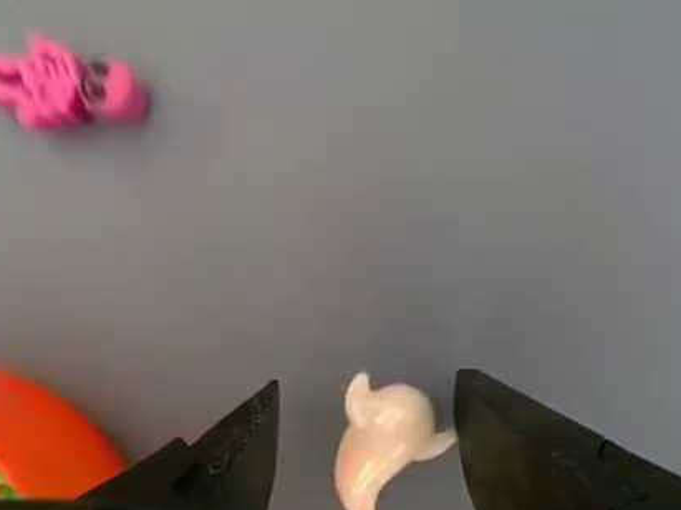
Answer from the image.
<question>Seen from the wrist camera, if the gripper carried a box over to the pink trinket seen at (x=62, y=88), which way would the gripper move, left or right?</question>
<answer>left</answer>
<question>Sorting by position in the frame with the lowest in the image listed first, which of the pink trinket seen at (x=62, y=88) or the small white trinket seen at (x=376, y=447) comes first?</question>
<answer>the small white trinket</answer>
